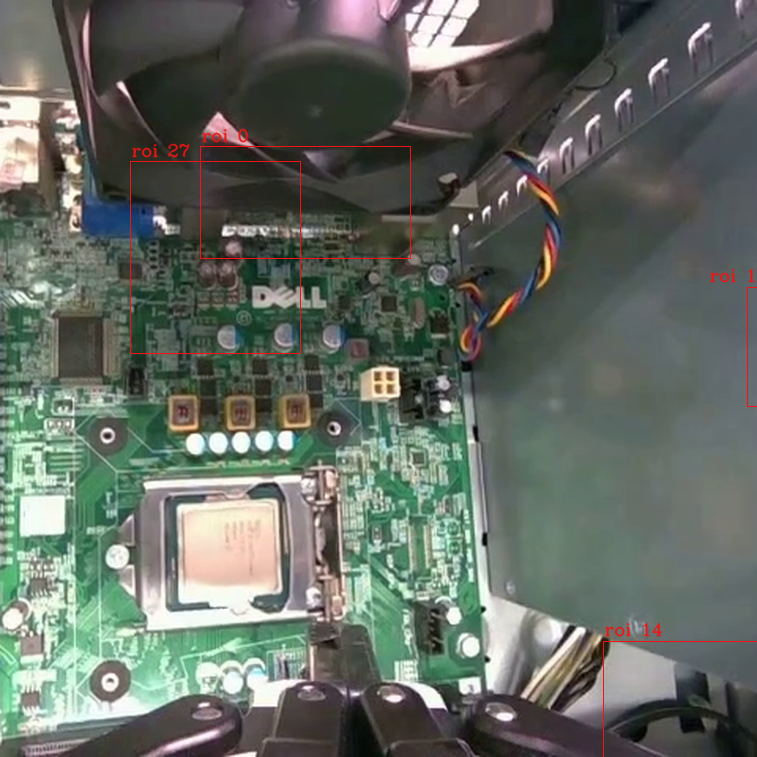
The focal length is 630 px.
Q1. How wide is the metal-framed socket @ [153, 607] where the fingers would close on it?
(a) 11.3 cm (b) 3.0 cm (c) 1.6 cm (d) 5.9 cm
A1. d

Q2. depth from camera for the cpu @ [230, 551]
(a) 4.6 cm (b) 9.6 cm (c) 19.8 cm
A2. c

